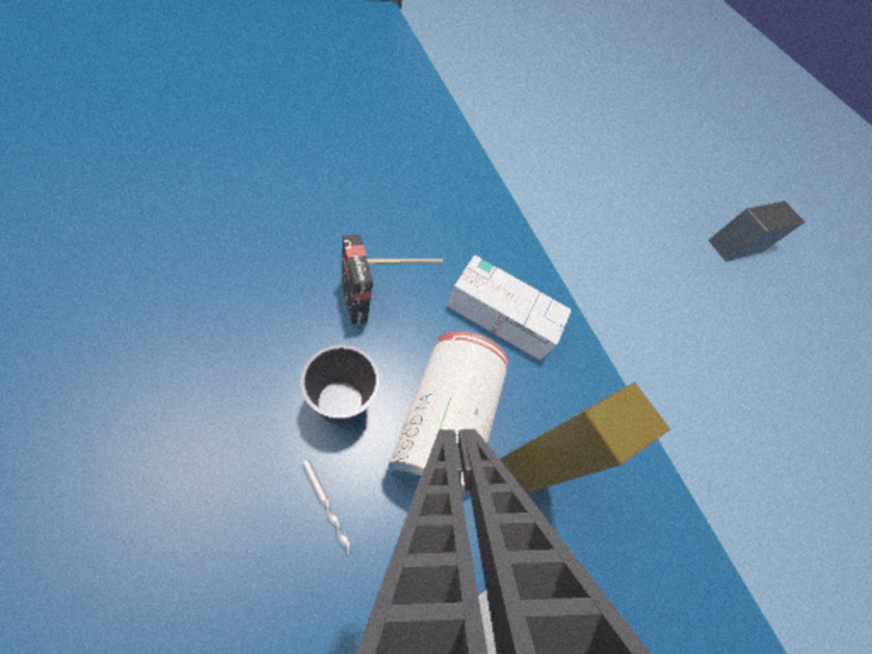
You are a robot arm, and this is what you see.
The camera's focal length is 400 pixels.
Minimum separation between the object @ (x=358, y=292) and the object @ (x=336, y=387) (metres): 0.05
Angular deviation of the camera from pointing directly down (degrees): 31
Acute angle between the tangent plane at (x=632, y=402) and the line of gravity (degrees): 90
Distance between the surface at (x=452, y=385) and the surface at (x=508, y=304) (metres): 0.12
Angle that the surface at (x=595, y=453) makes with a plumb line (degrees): 0
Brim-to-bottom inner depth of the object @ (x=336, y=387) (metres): 0.05
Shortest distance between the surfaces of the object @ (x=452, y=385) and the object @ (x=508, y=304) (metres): 0.04
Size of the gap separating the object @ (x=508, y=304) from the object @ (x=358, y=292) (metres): 0.08
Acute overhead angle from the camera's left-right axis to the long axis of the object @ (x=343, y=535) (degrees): 57
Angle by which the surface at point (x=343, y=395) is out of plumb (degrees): 90
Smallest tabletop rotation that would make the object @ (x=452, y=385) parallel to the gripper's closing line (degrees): 69
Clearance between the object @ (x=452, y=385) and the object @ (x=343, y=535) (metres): 0.05
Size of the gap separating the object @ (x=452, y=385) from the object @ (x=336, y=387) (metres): 0.03
